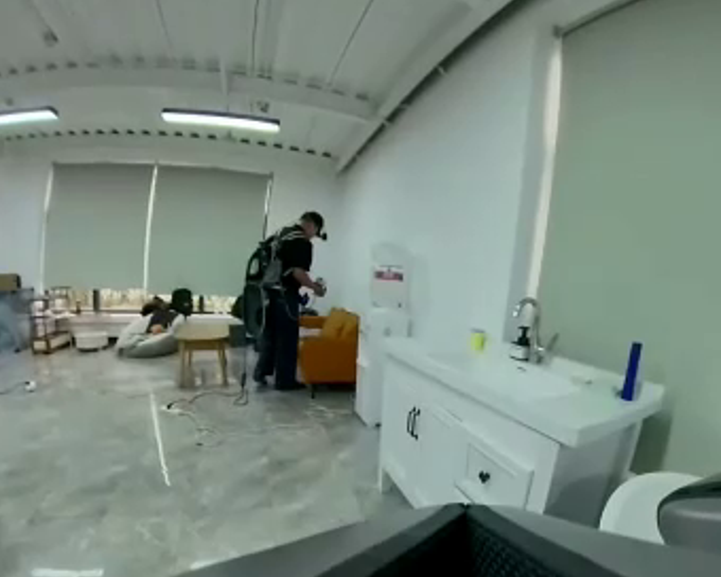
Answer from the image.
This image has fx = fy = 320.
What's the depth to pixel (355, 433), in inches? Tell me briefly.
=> Seen from the camera, pixel (355, 433) lies at a depth of 83.3 in.
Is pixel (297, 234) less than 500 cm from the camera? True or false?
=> true
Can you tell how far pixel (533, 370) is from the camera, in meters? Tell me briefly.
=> Relative to the camera, pixel (533, 370) sits at a depth of 0.994 m.
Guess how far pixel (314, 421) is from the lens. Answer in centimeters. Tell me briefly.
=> From the lens, pixel (314, 421) is about 232.6 cm away.
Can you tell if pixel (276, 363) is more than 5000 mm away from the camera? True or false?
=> false
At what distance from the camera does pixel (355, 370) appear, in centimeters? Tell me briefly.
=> From the viewpoint of this photo, pixel (355, 370) is 289.2 cm away.
